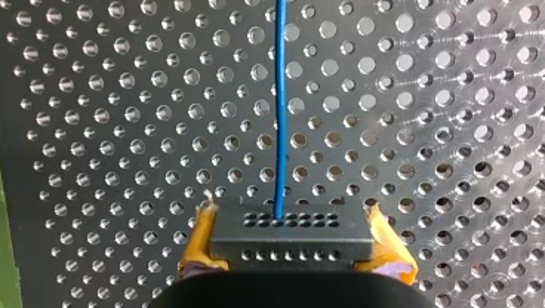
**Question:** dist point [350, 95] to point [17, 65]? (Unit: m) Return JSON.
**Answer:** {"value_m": 0.204}

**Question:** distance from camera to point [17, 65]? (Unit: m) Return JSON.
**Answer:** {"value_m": 0.280}

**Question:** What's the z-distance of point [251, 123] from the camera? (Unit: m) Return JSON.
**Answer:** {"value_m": 0.264}

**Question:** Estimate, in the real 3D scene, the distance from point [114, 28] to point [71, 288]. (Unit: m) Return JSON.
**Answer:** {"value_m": 0.178}

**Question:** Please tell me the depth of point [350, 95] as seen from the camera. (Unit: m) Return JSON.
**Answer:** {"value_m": 0.247}

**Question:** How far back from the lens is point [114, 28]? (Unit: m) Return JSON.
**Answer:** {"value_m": 0.263}

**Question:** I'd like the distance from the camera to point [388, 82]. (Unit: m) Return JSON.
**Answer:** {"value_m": 0.245}

